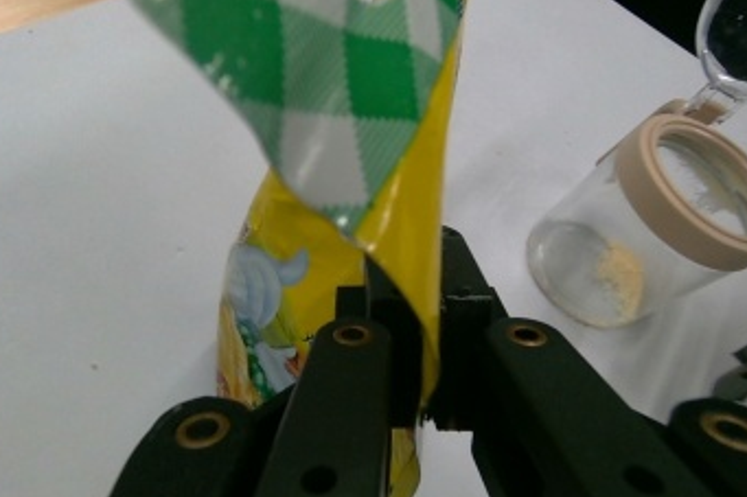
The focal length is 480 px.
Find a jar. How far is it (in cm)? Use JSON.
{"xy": [653, 226], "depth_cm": 20.6}
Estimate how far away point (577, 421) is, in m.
0.057
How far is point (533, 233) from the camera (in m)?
0.287
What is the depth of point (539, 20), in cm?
42.6
